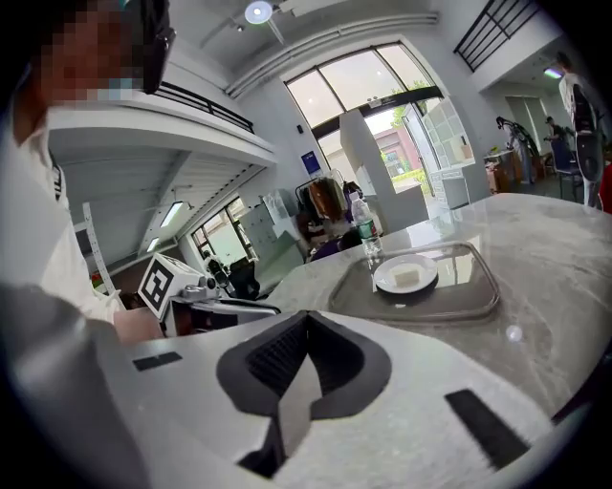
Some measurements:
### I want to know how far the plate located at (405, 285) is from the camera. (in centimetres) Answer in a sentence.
The range from the camera to the plate located at (405, 285) is 28 centimetres.

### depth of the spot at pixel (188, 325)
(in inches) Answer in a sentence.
The spot at pixel (188, 325) is at a depth of 5 inches.

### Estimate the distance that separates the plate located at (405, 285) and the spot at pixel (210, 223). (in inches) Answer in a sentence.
The Euclidean distance from the plate located at (405, 285) to the spot at pixel (210, 223) measures 221 inches.

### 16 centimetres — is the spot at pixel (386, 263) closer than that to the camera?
no

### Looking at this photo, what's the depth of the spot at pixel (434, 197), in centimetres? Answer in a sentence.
Along the camera's viewing axis, the spot at pixel (434, 197) is 292 centimetres out.

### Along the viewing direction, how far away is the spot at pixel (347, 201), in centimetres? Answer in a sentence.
In this image, the depth of the spot at pixel (347, 201) is roughly 272 centimetres.

